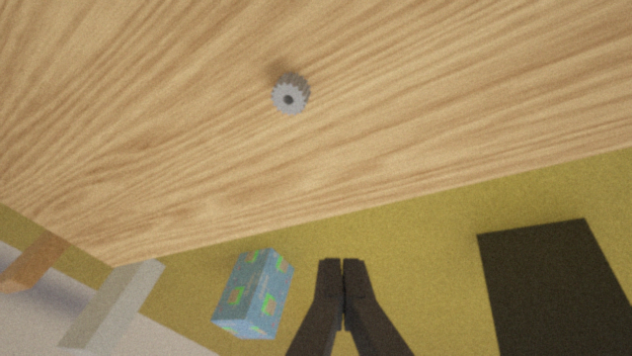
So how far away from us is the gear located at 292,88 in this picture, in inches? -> 9.1
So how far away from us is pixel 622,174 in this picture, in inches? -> 44.4
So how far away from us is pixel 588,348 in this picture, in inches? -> 40.2
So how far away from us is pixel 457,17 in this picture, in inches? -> 7.5
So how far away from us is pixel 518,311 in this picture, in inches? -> 47.3
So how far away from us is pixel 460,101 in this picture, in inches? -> 9.0
